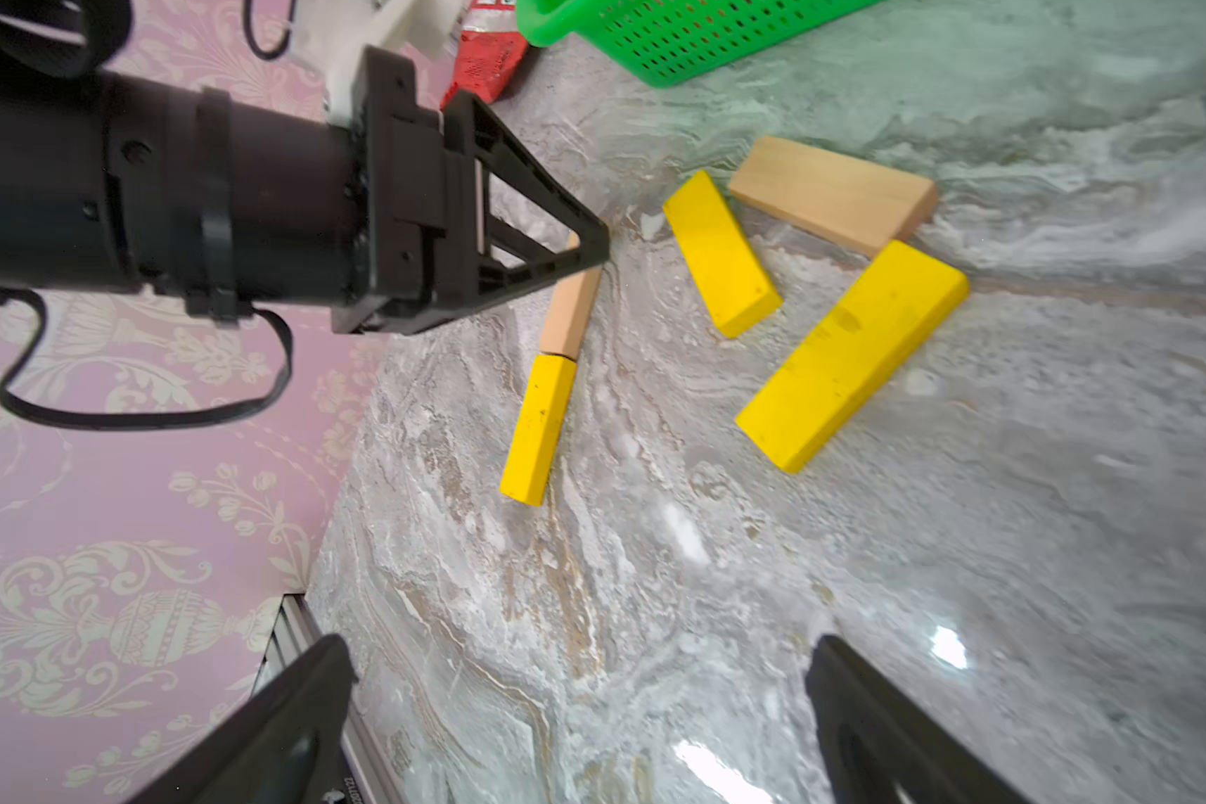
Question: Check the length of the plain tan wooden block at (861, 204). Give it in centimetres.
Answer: Best guess, 8.9 cm.

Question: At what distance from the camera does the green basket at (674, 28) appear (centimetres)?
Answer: Estimated at 26.1 cm.

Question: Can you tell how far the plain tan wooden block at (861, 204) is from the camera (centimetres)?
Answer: The plain tan wooden block at (861, 204) sits about 19.6 cm away.

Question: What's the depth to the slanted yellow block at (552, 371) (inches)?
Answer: Its depth is about 12.2 in.

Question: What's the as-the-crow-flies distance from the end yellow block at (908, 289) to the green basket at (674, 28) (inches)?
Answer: approx 7.4 in

